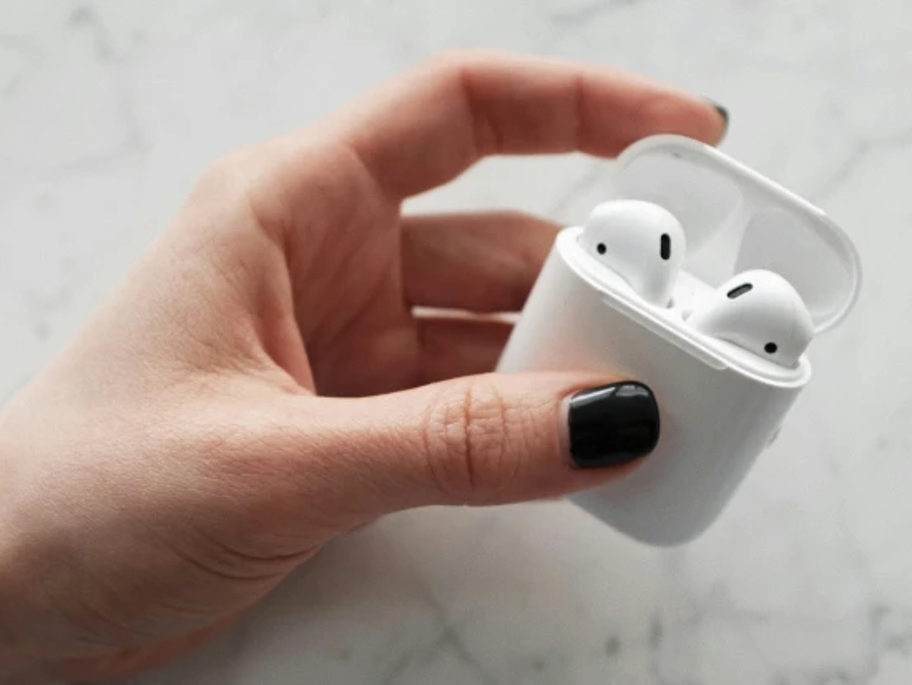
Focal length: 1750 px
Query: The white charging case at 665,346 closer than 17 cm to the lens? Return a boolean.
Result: False
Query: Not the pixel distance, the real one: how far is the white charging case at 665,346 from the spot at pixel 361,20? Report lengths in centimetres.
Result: Roughly 11.2 cm
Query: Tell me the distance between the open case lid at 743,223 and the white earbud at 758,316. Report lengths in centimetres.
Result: Roughly 3.2 cm
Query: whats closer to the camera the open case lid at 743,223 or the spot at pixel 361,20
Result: The open case lid at 743,223
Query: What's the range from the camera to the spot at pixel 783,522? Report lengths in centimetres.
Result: Roughly 31.8 cm
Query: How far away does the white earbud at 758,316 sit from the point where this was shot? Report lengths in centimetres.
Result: Roughly 25.5 cm
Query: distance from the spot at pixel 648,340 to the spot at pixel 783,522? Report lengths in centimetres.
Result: Roughly 7.2 cm
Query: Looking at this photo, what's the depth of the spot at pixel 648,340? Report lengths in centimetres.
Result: Roughly 26.0 cm
